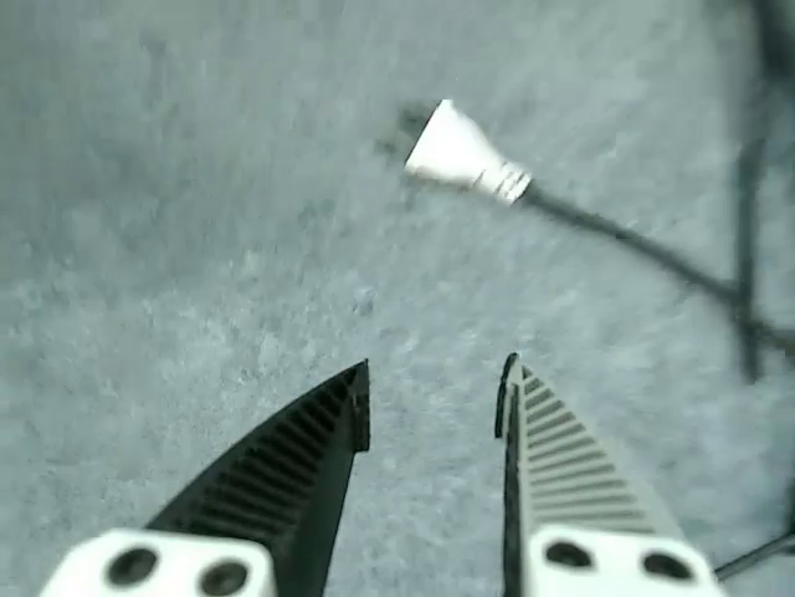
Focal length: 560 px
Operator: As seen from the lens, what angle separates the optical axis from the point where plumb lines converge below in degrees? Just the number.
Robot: 15
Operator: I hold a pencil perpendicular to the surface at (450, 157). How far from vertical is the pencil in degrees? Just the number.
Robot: 14
